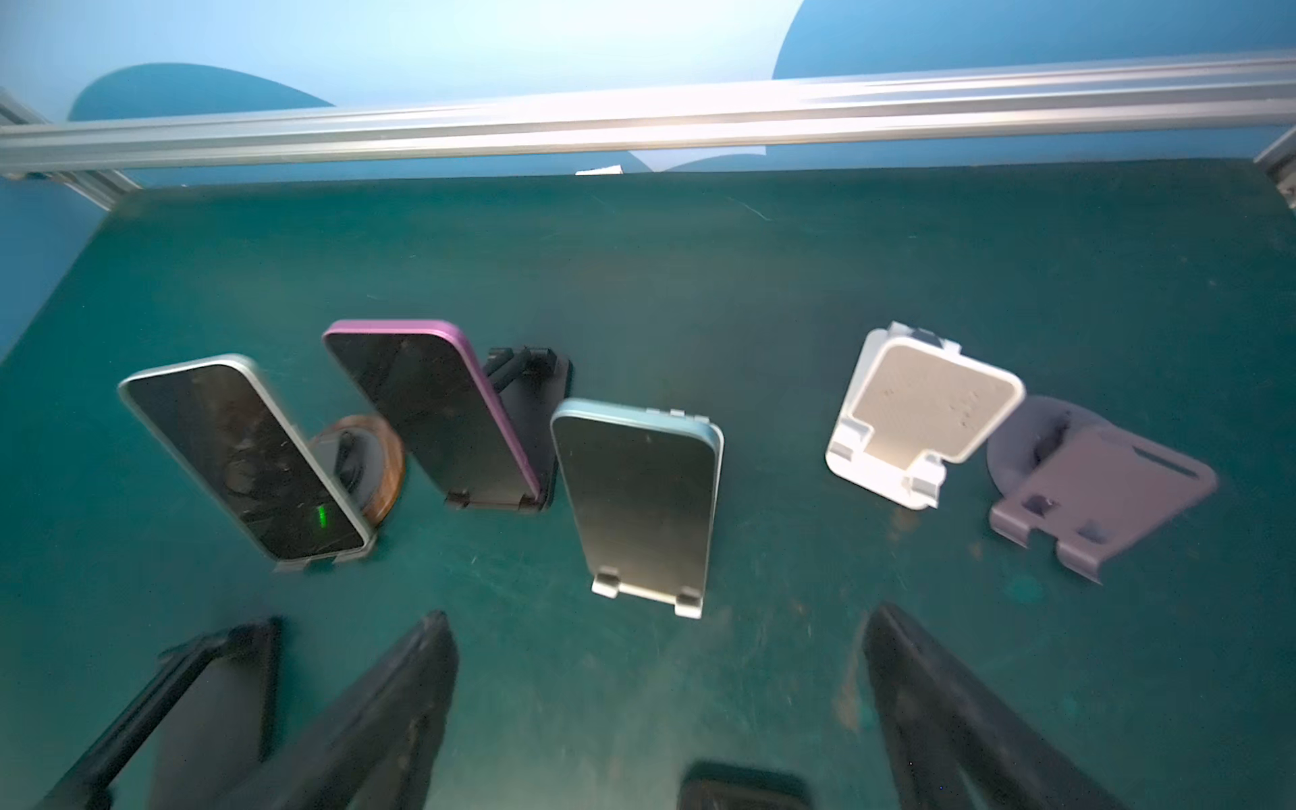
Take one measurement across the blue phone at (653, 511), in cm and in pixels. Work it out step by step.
True size ≈ 6.8 cm
Edges: (568, 500), (714, 519)
Size in the image = √((714 - 568)² + (519 - 500)²) = 147 px
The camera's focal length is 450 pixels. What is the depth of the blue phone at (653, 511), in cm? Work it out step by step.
Depth = focal length · true size / size in the image = 450 · 6.8 / 147 = 20.8 cm
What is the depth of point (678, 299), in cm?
38.3
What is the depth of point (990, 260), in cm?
35.8
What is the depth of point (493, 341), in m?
0.393
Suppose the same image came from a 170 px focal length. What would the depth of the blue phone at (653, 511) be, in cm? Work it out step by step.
Depth = focal length · true size / size in the image = 170 · 6.8 / 147 = 7.9 cm
